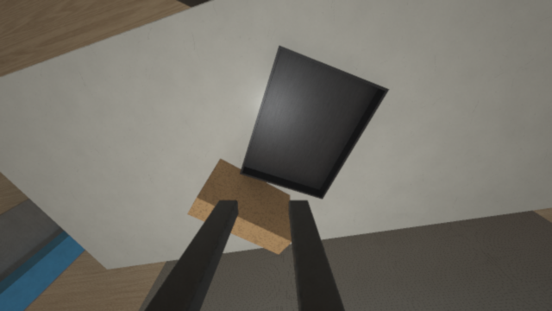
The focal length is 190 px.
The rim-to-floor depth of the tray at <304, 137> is 1.2 in.
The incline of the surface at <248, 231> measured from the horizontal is 0°.
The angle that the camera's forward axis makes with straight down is 28°.
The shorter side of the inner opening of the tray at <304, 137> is 8.1 in.
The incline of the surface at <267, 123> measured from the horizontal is 0°.
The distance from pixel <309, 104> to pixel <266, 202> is 9.4 in.
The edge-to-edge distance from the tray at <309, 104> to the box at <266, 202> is 0.4 in.
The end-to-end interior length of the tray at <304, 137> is 10.7 in.
